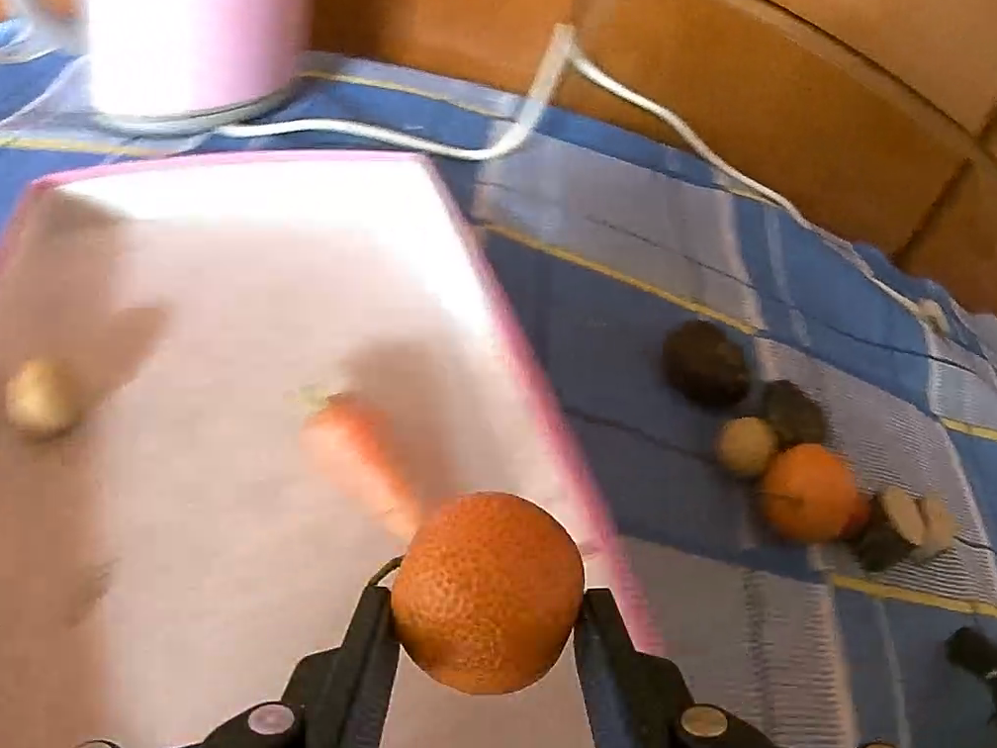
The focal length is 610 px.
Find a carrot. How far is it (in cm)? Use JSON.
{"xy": [342, 434], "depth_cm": 17.4}
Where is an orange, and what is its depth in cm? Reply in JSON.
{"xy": [486, 595], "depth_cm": 9.6}
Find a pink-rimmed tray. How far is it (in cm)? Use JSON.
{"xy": [134, 577], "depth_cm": 14.7}
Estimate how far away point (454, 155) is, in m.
0.330
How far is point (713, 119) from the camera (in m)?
0.429
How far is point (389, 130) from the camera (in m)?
0.335
